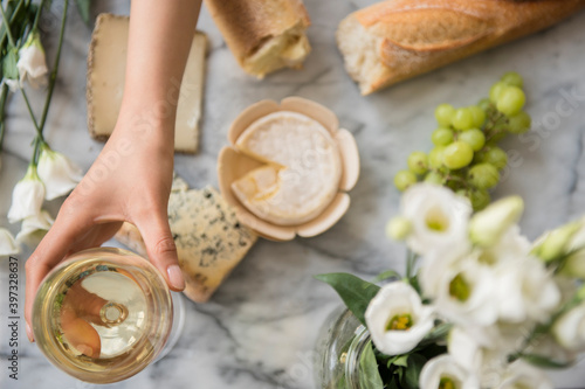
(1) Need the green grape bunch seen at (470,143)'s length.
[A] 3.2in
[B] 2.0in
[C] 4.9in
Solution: C
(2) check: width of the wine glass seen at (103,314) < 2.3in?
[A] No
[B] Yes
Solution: A
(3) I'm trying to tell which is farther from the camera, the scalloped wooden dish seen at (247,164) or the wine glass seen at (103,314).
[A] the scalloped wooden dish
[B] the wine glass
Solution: A
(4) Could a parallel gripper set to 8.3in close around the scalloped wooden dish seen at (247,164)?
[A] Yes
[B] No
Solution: A
